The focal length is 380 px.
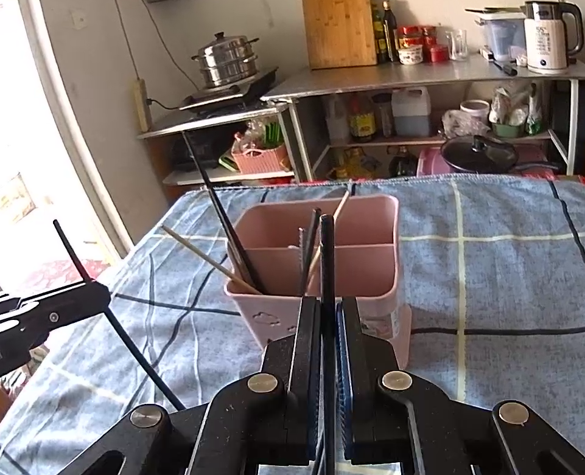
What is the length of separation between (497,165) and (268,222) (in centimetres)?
108.1

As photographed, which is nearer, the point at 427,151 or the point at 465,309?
the point at 465,309

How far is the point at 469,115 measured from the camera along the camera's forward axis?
52.41 inches

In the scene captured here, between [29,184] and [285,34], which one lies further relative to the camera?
[29,184]

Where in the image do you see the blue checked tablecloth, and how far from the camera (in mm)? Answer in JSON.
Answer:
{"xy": [509, 293], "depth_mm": 351}

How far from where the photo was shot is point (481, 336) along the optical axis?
0.324 m

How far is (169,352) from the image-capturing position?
0.420m

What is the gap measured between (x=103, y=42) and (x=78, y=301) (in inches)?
61.53

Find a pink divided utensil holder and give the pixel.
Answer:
(369,287)

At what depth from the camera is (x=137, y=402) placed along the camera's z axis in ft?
1.193

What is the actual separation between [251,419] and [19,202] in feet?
14.689

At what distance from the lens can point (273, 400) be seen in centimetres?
7.5

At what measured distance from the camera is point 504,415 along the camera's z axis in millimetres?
60

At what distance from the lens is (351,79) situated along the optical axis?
4.125ft

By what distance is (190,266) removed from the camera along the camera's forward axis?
56.1 centimetres

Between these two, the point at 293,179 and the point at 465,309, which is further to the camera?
the point at 293,179

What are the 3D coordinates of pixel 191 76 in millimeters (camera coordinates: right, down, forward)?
(-543, -831, 1784)

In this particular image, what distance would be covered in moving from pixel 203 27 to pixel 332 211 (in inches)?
67.88

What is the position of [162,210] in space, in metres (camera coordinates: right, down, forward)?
(-0.633, -0.123, 1.740)
